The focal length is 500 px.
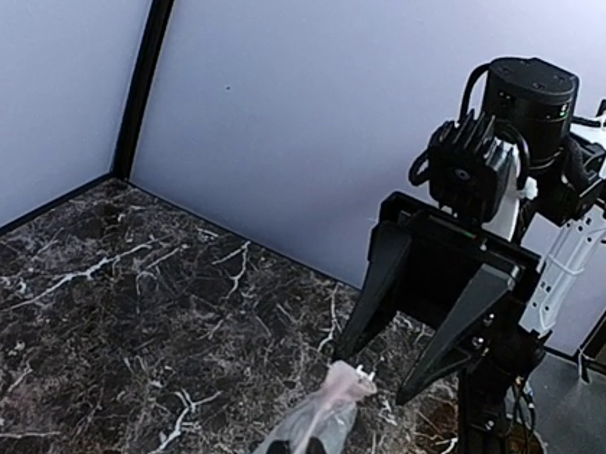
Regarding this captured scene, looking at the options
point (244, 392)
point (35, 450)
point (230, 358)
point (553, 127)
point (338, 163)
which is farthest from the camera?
point (338, 163)

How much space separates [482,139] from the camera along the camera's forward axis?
7.81 inches

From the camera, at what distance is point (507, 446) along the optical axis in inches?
24.20

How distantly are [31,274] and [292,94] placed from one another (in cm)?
52.0

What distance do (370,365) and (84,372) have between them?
390 millimetres

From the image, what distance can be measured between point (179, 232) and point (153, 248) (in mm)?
76

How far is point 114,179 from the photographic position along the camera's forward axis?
89.7 centimetres

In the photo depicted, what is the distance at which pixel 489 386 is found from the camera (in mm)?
683

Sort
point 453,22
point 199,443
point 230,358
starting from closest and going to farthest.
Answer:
1. point 199,443
2. point 230,358
3. point 453,22

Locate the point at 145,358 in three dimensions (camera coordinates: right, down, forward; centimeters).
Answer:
(-18.6, 15.8, 55.6)

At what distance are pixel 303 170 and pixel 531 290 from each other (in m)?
0.663

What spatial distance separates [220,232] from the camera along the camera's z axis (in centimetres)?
86.6

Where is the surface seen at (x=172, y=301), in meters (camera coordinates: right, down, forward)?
(-0.179, 0.104, 0.663)

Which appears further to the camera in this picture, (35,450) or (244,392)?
(244,392)

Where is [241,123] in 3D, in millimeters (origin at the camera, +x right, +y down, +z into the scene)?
(-112, -189, 886)

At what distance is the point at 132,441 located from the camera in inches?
17.67

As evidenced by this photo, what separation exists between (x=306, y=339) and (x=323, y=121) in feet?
1.229

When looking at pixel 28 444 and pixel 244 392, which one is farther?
pixel 244 392

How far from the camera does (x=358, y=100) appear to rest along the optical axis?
816 mm

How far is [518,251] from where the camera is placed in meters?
0.253

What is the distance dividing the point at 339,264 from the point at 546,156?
0.666 m

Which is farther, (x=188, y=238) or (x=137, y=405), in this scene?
(x=188, y=238)

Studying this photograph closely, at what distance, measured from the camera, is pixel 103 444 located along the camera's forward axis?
17.00 inches
